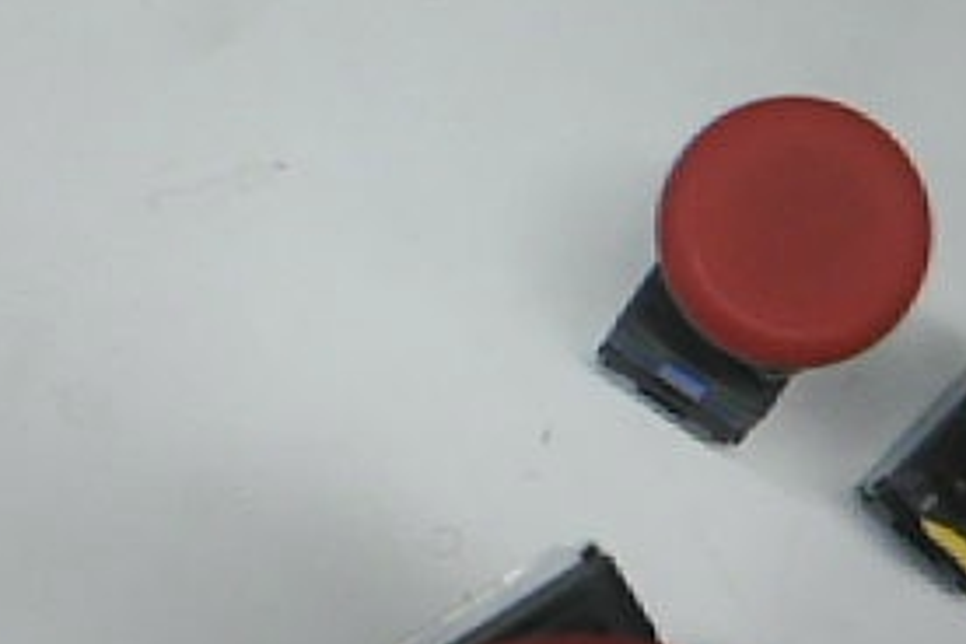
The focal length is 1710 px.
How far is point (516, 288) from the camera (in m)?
0.306
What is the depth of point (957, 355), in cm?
31.1
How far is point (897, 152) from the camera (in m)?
0.237
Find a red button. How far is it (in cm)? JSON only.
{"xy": [796, 215], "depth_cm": 23.4}
